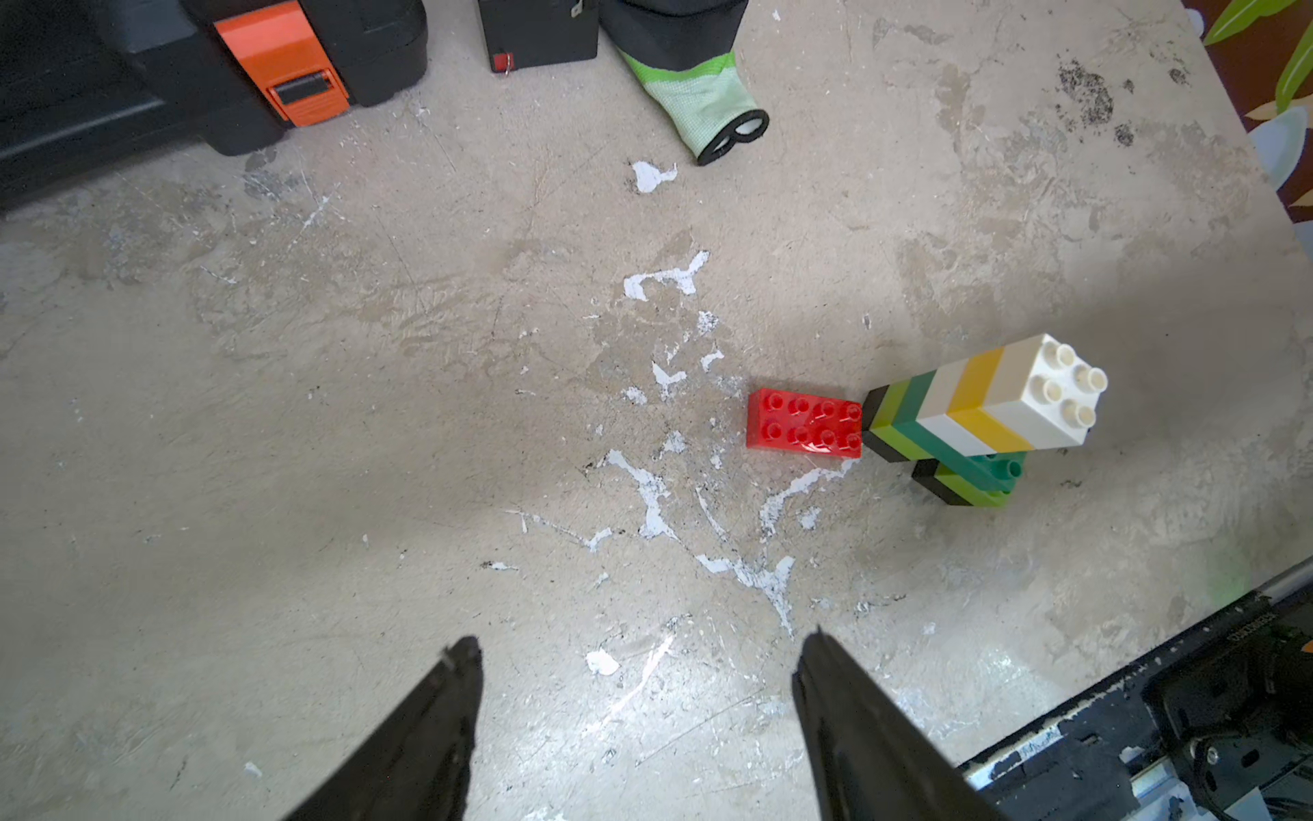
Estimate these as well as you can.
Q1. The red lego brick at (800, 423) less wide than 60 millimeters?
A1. Yes

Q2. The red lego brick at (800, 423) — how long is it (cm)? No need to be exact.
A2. 7 centimeters

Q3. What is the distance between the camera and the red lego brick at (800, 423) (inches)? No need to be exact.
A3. 11 inches

